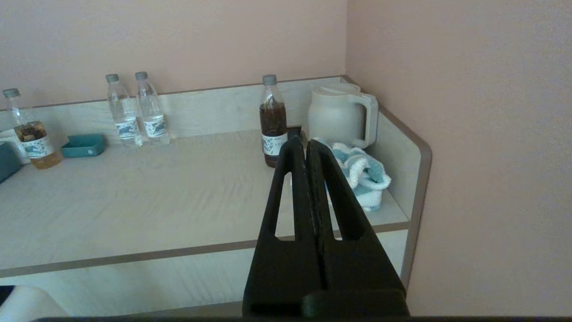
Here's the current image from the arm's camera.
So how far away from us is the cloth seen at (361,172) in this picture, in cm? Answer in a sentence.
The cloth seen at (361,172) is at a depth of 54.9 cm.

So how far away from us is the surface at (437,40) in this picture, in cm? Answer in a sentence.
The surface at (437,40) is at a depth of 44.9 cm.

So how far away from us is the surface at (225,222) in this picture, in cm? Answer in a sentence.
The surface at (225,222) is at a depth of 60.9 cm.

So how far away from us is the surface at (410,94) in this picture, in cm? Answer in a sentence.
The surface at (410,94) is at a depth of 54.7 cm.

